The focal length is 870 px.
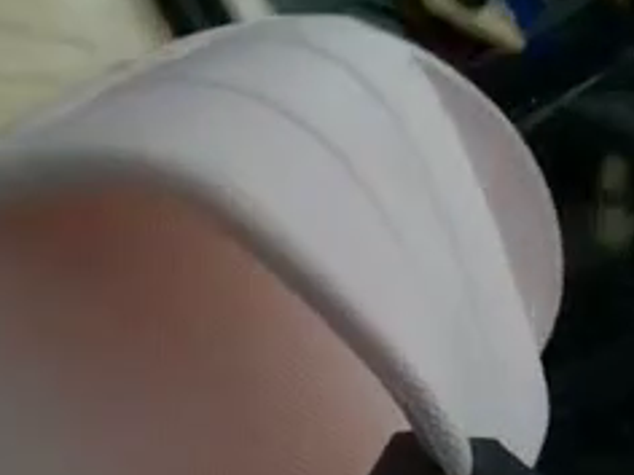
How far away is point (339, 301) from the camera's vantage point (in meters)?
0.091

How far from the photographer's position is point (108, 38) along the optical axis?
1.851 feet

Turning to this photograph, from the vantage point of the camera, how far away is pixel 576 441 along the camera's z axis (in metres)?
0.282

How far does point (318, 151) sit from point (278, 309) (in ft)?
0.137

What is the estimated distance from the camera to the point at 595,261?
0.263m

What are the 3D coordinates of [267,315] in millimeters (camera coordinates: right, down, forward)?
(-8, 13, 140)

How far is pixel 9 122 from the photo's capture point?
1.438ft

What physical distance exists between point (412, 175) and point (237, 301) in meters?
0.037

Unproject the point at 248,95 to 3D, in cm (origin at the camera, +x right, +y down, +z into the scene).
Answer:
(-0.8, -1.7, 10.8)

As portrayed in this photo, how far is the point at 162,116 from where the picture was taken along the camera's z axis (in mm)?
101

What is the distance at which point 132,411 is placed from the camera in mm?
141

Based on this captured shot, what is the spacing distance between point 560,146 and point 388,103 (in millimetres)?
151

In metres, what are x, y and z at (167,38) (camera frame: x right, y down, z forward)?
(-0.102, -0.136, 0.627)

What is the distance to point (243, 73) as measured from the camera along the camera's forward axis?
113mm

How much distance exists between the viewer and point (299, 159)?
102mm

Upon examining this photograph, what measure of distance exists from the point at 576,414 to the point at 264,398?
0.171m

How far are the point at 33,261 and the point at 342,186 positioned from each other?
0.054 metres

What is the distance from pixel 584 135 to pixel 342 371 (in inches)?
5.85
